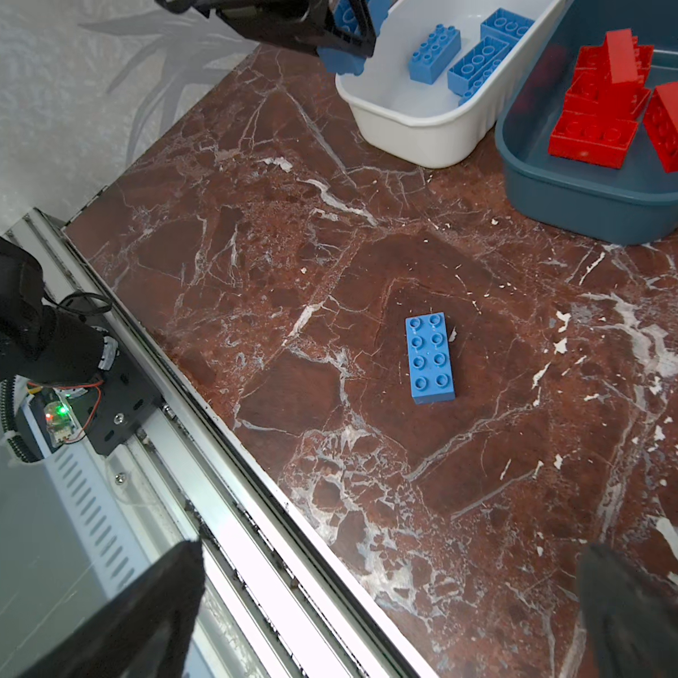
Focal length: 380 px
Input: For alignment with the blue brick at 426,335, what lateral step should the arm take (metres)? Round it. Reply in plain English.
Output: Relative to the jaws, the side-to-side position of the blue brick at 426,335 is 0.04 metres right.
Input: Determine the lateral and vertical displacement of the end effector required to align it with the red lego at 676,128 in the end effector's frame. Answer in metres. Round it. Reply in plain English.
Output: The in-plane displacement from the gripper axis to the red lego at 676,128 amounts to 0.24 metres right and 0.09 metres up.
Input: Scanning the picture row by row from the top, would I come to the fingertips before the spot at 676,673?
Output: Yes.
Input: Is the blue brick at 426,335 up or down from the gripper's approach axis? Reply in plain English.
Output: To aim directly at the blue brick at 426,335, the end effector must shift, in its own frame, down.
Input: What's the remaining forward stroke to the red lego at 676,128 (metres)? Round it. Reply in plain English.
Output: The fingertips would come level with the red lego at 676,128 after a forward move of 0.28 metres.
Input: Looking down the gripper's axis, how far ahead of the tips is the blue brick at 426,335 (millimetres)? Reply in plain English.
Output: The remaining forward travel before the fingers are even with the blue brick at 426,335 is 212 millimetres.
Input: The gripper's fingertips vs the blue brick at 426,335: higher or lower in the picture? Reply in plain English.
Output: In the picture, the gripper's fingertips appear lower than the blue brick at 426,335.
